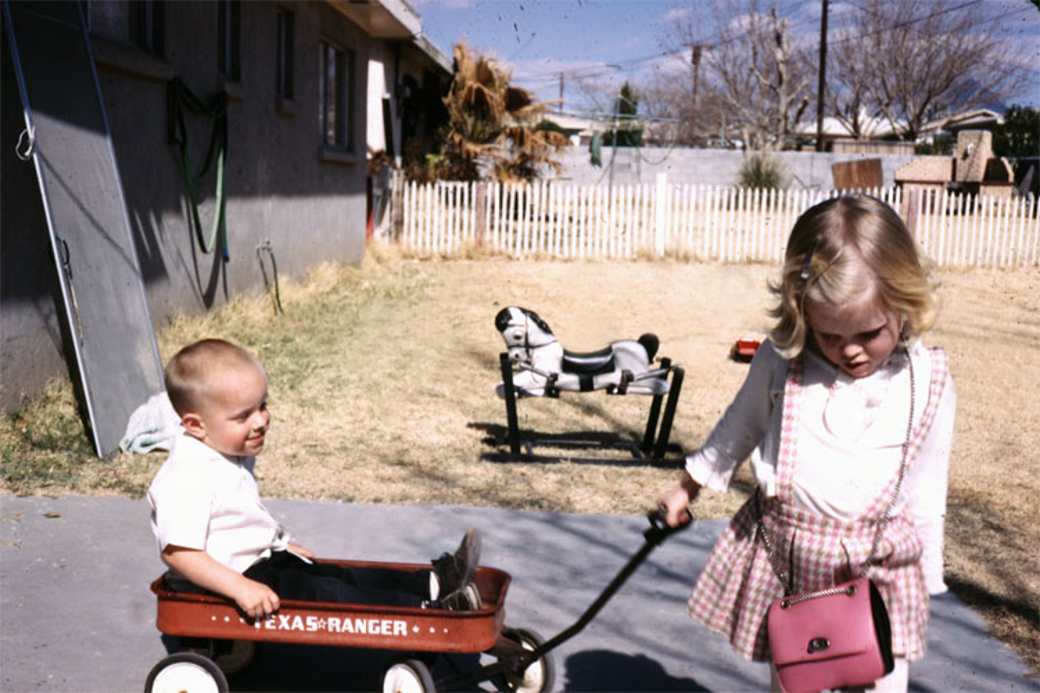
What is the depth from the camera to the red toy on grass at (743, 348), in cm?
955.5
